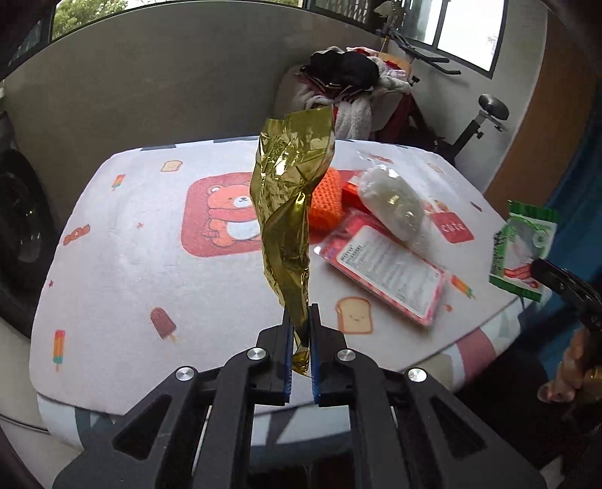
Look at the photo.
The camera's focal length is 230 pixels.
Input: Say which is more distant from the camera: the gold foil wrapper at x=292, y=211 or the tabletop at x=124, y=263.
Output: The tabletop sits farther back.
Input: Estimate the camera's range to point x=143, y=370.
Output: Somewhere near 6.4 in.
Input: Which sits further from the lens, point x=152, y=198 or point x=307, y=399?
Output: That's point x=152, y=198.
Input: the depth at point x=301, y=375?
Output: Roughly 7.4 in.
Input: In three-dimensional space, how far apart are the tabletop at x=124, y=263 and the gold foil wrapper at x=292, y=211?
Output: Around 10.6 in, point to point.
